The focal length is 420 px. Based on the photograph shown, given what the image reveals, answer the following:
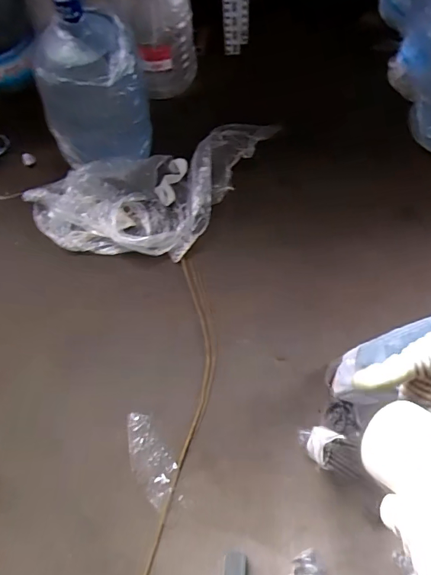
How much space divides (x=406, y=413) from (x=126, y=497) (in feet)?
2.88

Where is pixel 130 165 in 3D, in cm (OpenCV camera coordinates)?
(-25.0, -35.9, 123.5)

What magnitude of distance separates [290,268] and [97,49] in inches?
30.22

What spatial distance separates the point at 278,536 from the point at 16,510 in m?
0.58

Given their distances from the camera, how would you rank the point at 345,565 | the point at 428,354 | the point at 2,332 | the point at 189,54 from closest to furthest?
1. the point at 428,354
2. the point at 345,565
3. the point at 2,332
4. the point at 189,54

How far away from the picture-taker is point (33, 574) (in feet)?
2.94

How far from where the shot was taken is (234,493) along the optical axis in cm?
99.5

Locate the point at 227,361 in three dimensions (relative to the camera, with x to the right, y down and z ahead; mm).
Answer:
(30, 190, 1074)

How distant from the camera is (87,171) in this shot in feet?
4.06

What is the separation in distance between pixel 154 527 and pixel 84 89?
1.03m

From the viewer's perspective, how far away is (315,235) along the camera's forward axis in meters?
1.33

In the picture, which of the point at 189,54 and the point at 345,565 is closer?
the point at 345,565

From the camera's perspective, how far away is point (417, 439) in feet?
0.89

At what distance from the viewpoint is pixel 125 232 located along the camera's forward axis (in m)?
1.22

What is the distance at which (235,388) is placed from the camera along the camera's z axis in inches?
42.19

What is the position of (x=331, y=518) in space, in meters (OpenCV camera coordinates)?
(0.270, 0.540, 0.981)

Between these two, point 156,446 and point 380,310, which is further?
point 380,310

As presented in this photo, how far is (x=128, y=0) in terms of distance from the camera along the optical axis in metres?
1.11

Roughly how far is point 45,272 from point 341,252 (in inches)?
34.98

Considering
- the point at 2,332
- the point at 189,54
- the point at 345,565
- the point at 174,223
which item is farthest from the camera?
the point at 189,54

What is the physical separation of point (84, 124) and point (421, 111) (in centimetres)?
100.7

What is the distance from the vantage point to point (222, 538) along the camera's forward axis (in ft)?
3.12

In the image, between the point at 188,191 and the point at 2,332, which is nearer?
the point at 2,332
